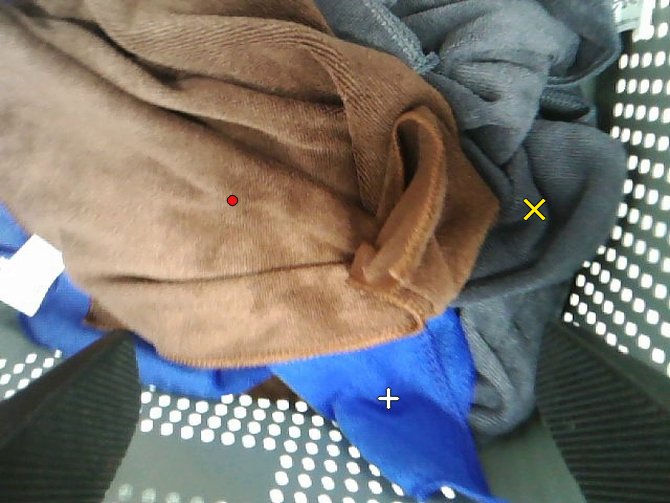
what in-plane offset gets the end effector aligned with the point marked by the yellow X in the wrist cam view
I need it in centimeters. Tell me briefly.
Just 8.4 cm right and 0.4 cm up.
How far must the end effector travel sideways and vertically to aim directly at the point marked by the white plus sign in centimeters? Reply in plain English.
2.8 cm right and 9.0 cm down to line up with the point marked by the white plus sign.
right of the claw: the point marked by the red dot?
no
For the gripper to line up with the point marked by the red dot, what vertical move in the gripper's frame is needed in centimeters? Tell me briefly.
It's 0.6 cm up.
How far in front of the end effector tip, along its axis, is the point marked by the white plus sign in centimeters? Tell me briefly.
9.9 cm in the pointing direction.
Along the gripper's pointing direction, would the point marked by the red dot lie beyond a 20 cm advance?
no
